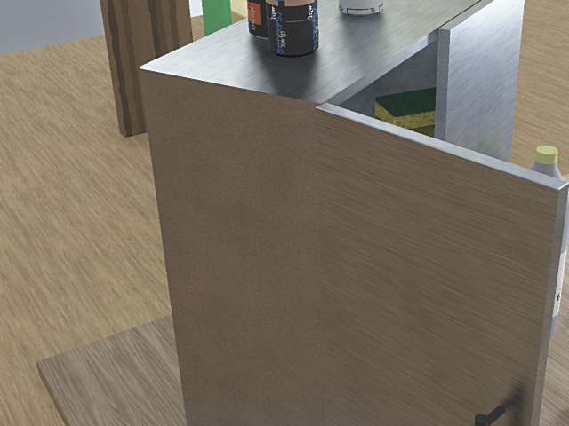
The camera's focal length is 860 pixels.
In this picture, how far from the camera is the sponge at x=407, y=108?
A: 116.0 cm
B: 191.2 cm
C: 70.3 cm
A
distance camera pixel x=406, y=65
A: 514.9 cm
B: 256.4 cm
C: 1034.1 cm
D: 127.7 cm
D
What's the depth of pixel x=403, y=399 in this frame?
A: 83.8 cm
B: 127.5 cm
A
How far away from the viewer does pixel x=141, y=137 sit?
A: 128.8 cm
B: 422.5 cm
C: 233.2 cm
B
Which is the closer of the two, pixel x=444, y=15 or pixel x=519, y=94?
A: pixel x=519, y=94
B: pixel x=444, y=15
B
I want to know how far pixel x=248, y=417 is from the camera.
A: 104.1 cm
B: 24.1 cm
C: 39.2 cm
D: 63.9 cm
A
